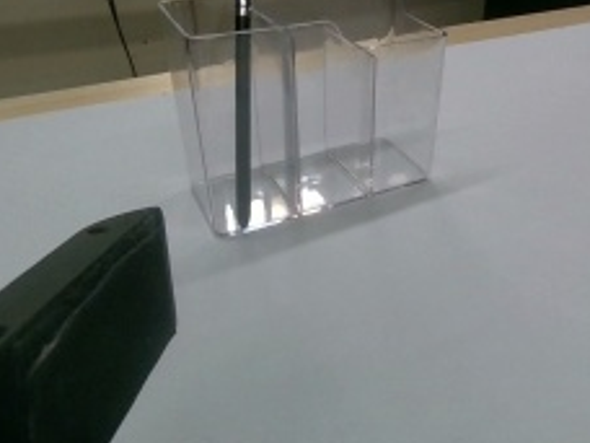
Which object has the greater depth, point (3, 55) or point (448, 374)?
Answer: Point (3, 55) is deeper.
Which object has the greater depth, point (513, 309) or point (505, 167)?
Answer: Point (505, 167) is deeper.
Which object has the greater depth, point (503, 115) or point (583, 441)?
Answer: Point (503, 115) is deeper.
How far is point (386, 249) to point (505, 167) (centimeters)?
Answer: I'd say 11.0 cm.
